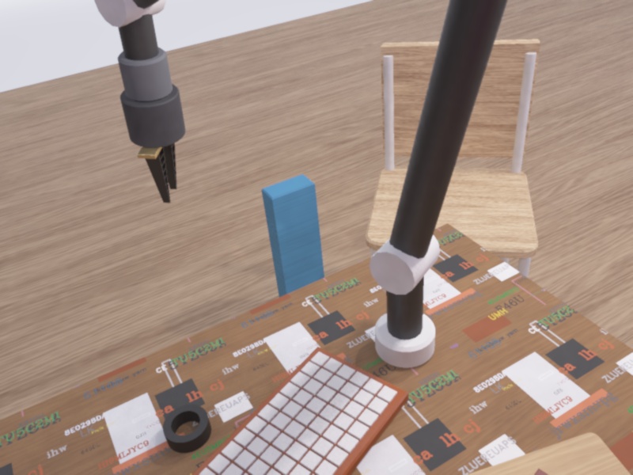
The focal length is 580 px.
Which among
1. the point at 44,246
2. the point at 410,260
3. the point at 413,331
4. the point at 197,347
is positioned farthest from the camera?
the point at 44,246

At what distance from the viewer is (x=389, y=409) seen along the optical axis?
63.5 centimetres

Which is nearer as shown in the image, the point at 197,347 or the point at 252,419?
the point at 252,419

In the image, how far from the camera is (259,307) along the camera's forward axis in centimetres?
81.1

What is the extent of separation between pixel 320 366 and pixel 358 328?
9.1 centimetres

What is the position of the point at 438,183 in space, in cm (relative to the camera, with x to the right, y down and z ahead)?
(11.5, -5.1, 54.7)

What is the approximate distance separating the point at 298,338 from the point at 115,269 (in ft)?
5.663

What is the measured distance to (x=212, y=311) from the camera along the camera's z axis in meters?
2.049

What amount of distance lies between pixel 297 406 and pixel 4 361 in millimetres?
1661

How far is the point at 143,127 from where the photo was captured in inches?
29.47

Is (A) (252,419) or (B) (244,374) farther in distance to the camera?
(B) (244,374)

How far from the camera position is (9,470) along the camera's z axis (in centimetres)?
63.2

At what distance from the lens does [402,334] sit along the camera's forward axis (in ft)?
2.248

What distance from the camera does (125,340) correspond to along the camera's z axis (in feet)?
6.463

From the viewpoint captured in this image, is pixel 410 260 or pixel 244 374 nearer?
pixel 410 260

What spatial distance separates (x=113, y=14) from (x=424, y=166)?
1.330 feet

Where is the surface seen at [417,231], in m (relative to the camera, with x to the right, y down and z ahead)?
(0.102, -0.006, 0.588)

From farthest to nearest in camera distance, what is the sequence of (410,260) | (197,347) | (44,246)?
(44,246) > (197,347) > (410,260)

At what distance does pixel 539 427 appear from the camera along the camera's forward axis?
61.8 centimetres

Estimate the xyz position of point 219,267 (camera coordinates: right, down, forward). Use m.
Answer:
(-0.376, 0.115, 2.254)

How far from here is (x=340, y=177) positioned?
8.970 ft

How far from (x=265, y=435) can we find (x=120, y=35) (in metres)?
0.494

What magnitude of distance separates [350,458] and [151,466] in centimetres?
21.3
